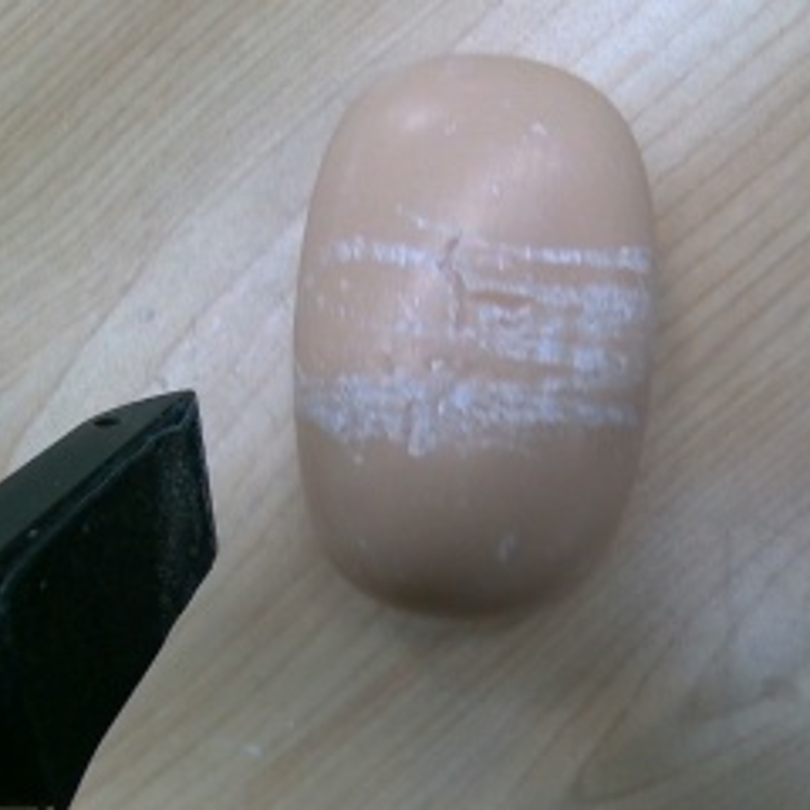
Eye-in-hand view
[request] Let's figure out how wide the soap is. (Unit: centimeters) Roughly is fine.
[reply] 5 cm
